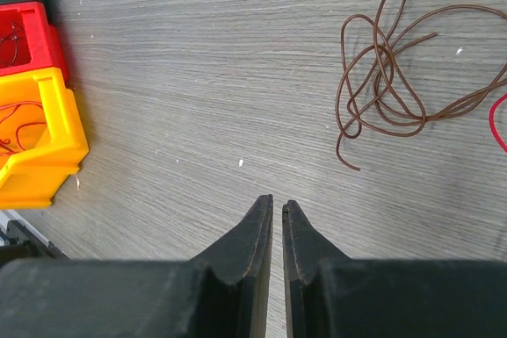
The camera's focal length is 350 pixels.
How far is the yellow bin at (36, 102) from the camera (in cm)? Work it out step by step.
True span: about 18.5 cm
Edges: (44, 68), (44, 206)
Span in pixels = 206 - 68 = 138 px
Distance from the camera = focal length * true span / span in pixels = 350 * 18.5 / 138 = 46.9 cm
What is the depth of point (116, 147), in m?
0.388
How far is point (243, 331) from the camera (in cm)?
6.5
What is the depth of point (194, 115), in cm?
31.7
